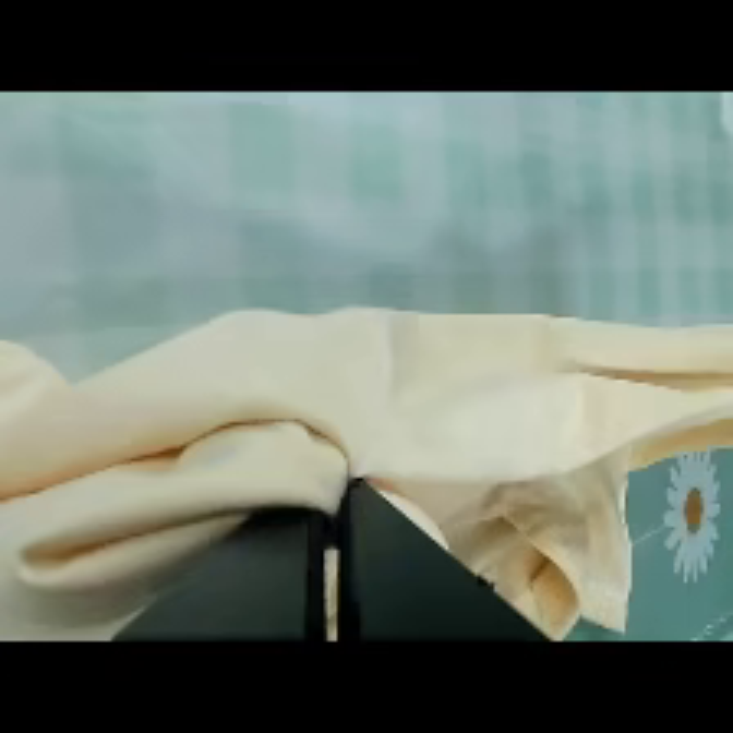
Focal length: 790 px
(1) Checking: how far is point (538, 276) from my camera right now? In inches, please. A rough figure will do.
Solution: 20 inches
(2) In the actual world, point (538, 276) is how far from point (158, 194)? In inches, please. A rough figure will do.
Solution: 11 inches
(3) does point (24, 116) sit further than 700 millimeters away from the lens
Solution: No
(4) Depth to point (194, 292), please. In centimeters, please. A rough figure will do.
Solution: 33 centimeters
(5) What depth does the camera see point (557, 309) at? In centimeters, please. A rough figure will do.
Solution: 53 centimeters
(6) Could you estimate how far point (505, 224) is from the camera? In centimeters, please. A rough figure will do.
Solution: 49 centimeters
